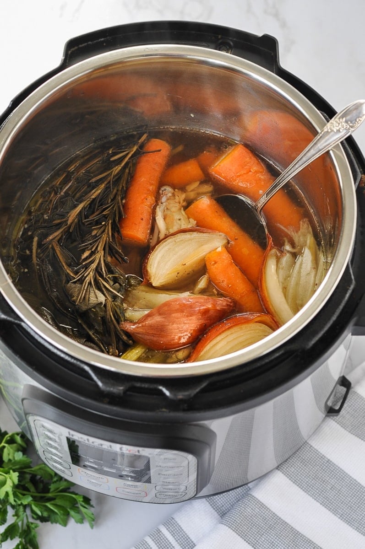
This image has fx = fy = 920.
Operator: How wide is the cooked onion piece at (178,321), for grasping purposes? [meters] No need to be exact. Number only.
Robot: 0.03
Operator: What's the physical length of the cooked onion piece at (178,321)? [meters] No need to be exact. Number only.
Robot: 0.06
Operator: Hey, how wide's the chicken piece at (171,212)? [meters] No need to be exact. Number only.
Robot: 0.03
Operator: How far into the scene is the chicken piece at (171,212), counting from the camera? [meters] No need to be exact. Number only.
Robot: 0.61
Operator: What's the camera's distance to the onion wedge at (291,274)? [meters] No need to be exact. Number only.
Robot: 0.58
Operator: Can you estimate how far the chicken piece at (171,212) is from the rosemary sprig at (94,234)? [meters] No need to be exact. Number only.
Robot: 0.05
Operator: How wide should I open the fingers to get around the rosemary sprig at (94,234)? [meters] No need to be exact. Number only.
Robot: 0.06
